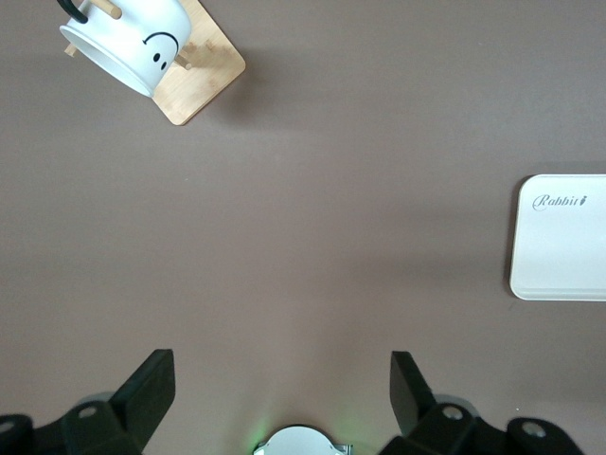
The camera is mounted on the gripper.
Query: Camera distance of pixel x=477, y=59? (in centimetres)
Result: The distance from the camera to pixel x=477, y=59 is 58.6 centimeters.
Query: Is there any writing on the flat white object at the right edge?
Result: Yes, there is.
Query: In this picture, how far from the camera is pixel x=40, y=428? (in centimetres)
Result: The z-distance from the camera to pixel x=40, y=428 is 10.5 centimeters.
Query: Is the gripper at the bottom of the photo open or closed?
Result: The gripper is open.
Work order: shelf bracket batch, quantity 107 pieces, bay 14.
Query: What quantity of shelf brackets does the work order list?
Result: The work order lists 107 pieces.
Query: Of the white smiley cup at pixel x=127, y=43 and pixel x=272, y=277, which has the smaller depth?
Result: Between the white smiley cup at pixel x=127, y=43 and pixel x=272, y=277, the lens is nearest to the white smiley cup at pixel x=127, y=43.
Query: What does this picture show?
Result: A robot gripper's black fingers are above a plain greyish-brown surface with a white cup on a wooden rack at the top left and a flat white object with rounded corners at the right.
